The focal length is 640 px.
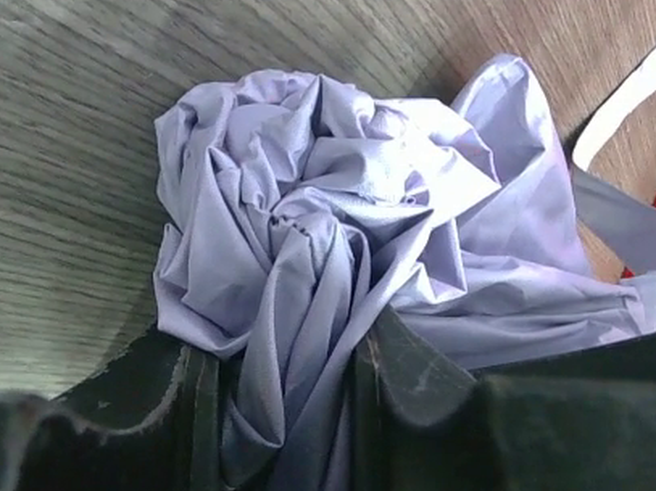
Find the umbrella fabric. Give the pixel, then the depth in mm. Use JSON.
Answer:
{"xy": [316, 192], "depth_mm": 108}

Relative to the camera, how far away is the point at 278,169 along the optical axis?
110mm

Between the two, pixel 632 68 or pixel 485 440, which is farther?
pixel 632 68

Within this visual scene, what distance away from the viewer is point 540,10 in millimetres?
211

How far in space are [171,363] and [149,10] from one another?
0.205 feet

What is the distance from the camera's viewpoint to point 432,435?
1.77 inches

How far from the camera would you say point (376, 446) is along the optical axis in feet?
0.236

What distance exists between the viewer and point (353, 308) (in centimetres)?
11.3

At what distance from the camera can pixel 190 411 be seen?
0.081 m

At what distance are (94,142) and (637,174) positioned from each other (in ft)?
1.243

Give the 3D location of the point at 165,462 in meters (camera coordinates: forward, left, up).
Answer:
(0.065, 0.017, -0.022)

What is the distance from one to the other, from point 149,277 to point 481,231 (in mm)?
96

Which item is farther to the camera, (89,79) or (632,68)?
(632,68)

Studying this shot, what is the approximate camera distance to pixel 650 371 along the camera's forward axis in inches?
5.95

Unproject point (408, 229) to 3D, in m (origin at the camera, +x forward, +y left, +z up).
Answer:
(0.118, -0.015, 0.003)

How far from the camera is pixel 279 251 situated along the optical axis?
106 millimetres
